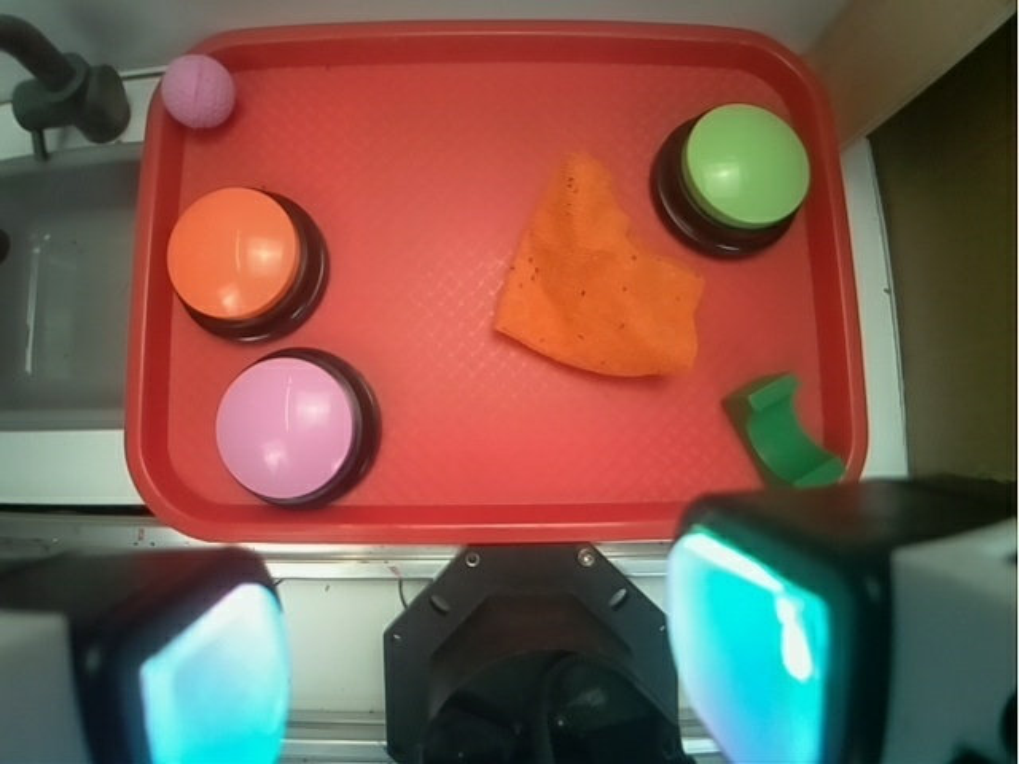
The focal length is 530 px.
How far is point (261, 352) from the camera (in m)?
0.291
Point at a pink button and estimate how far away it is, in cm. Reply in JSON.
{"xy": [288, 420], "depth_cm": 25.3}
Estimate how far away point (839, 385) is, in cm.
28.8
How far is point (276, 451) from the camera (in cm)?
25.3
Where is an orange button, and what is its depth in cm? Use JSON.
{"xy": [234, 242], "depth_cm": 26.7}
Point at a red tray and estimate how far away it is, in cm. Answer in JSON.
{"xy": [419, 139], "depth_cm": 30.8}
